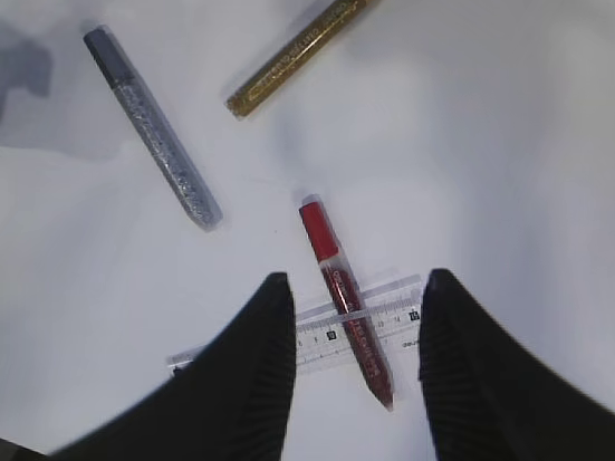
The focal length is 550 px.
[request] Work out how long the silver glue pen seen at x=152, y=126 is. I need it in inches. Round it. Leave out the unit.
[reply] 5
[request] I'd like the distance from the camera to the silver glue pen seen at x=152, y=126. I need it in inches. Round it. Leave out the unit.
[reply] 12
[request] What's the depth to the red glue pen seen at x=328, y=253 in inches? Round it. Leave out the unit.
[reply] 13
